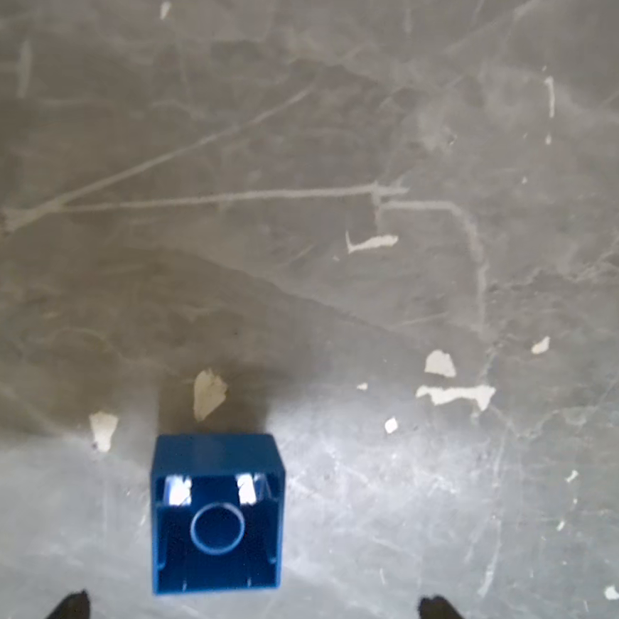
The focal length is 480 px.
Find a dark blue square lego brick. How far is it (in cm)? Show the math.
Pixel: (217, 483)
Opposite edges: (153, 514), (282, 512)
Apparent size = √((282 − 153)² + (514 − 512)²) = 129 px
Real size ≈ 3.1 cm
Distance = focal length × real size / apparent size = 480 × 3.1 / 129 = 11.5 cm
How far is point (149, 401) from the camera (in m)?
0.128
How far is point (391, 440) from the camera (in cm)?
14.0
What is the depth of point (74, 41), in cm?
10.5
